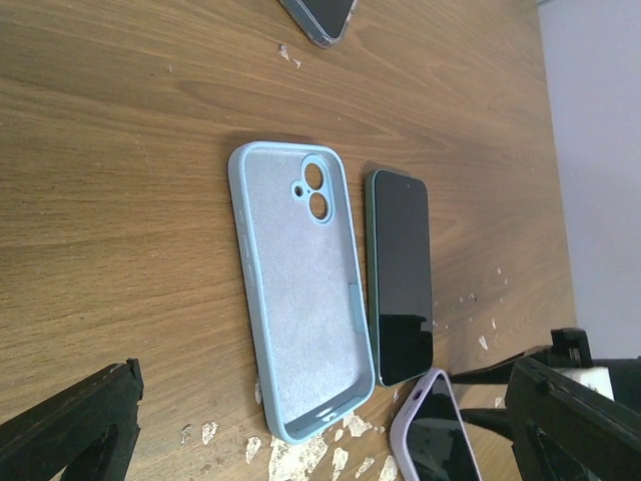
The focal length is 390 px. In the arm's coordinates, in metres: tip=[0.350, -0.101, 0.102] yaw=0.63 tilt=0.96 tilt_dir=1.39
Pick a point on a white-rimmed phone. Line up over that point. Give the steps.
White-rimmed phone: at (428, 436)
Spot straight below the gripper: (158, 355)
Gap right in the image ≈ 0.195 m
Gap up in the image ≈ -0.074 m
Image right, in the arm's axes = (cos(yaw), sin(yaw)) = (cos(0.63), sin(0.63)) = (0.808, 0.589)
Image up, in the arm's axes = (-sin(yaw), cos(yaw)) = (-0.589, 0.808)
Move = gap right · image right + gap up · image up = 0.195 · (0.808, 0.589) + (-0.074) · (-0.589, 0.808) = (0.201, 0.055) m
Target = tip + move = (0.350, -0.101) + (0.201, 0.055) = (0.551, -0.046) m
Distance to move = √(0.201² + 0.055²) = 0.208 m
Lined up already (within 0.02 m)? 0.208 ≥ 0.02, so no
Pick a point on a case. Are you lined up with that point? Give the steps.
Case: at (298, 258)
Spot straight below the gripper: (158, 355)
Gap right in the image ≈ 0.072 m
Gap up in the image ≈ 0.045 m
Image right, in the arm's axes = (cos(yaw), sin(yaw)) = (cos(0.63), sin(0.63)) = (0.808, 0.589)
Image up, in the arm's axes = (-sin(yaw), cos(yaw)) = (-0.589, 0.808)
Move = gap right · image right + gap up · image up = 0.072 · (0.808, 0.589) + 0.045 · (-0.589, 0.808) = (0.032, 0.079) m
Target = tip + move = (0.350, -0.101) + (0.032, 0.079) = (0.382, -0.022) m
Distance to move = √(0.032² + 0.079²) = 0.085 m
Lined up (within 0.02 m)? 0.085 ≥ 0.02, so no
